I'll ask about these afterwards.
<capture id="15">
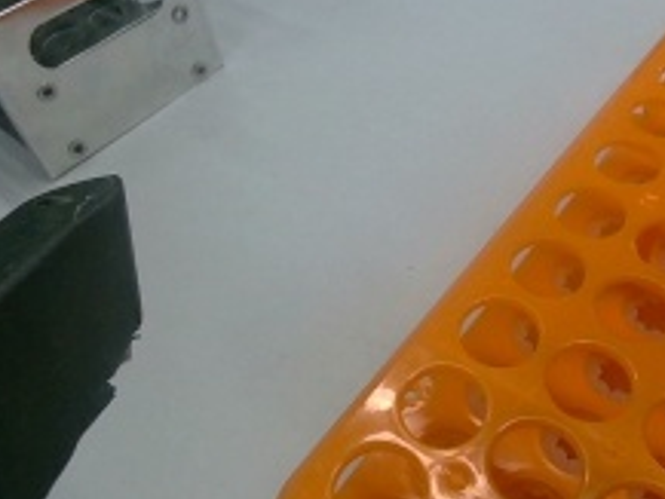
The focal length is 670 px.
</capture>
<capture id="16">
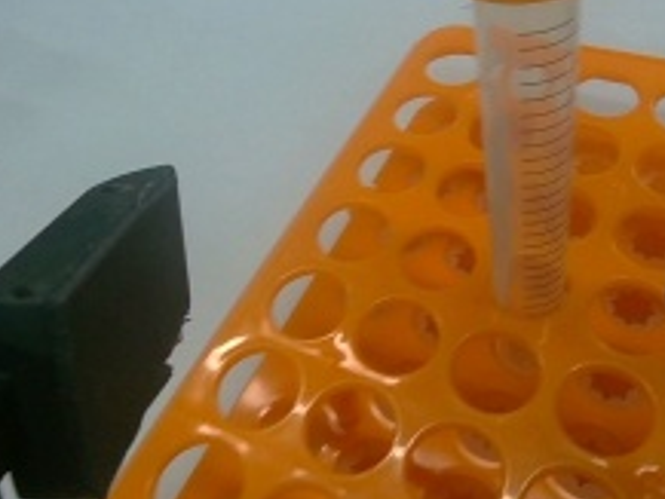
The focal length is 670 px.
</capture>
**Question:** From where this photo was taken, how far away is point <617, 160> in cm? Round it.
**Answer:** 16 cm

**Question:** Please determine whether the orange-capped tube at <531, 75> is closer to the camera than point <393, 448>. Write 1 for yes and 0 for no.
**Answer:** 1

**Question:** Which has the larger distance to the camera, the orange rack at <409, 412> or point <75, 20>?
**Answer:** point <75, 20>

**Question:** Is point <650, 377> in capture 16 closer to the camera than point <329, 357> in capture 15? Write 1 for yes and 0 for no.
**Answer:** 1

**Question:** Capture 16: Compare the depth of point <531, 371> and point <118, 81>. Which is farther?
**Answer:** point <118, 81>

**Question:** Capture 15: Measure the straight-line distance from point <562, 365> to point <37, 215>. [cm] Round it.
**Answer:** 11 cm

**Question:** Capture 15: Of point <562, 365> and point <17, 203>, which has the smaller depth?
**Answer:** point <562, 365>

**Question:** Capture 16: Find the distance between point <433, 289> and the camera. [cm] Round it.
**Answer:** 15 cm

